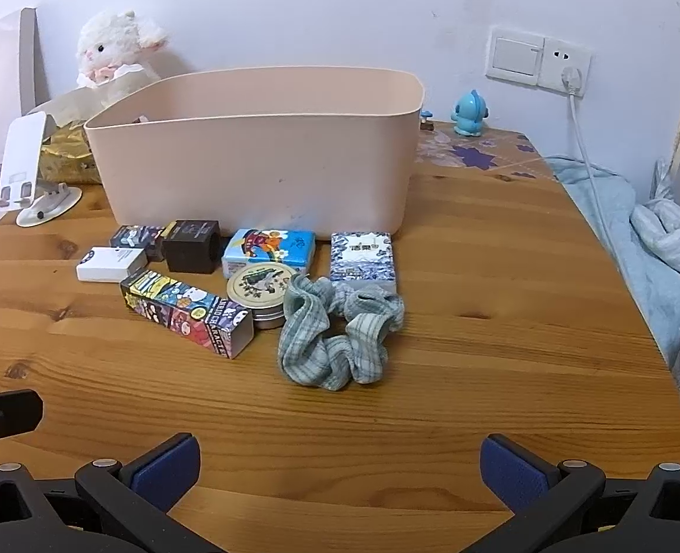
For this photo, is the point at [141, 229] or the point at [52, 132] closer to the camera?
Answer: The point at [141, 229]
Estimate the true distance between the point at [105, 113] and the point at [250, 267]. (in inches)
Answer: 9.1 inches
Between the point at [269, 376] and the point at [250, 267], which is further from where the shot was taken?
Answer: The point at [250, 267]
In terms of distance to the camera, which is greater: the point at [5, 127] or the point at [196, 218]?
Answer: The point at [5, 127]
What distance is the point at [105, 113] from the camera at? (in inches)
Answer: 14.3 inches
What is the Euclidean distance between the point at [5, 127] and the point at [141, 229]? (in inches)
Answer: 22.2 inches
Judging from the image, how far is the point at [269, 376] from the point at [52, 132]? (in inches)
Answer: 22.4 inches
